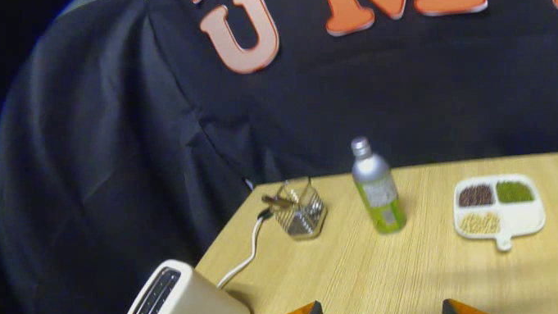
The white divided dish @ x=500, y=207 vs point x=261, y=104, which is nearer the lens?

Closer: the white divided dish @ x=500, y=207

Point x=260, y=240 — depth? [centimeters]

It's 63.6 centimeters away.

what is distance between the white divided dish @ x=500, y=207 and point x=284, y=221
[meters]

approx 0.422 meters

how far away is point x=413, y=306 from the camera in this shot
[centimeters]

Around 28.2 centimeters.

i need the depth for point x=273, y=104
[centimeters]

Looks like 81.9 centimeters.

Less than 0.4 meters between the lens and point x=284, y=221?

No

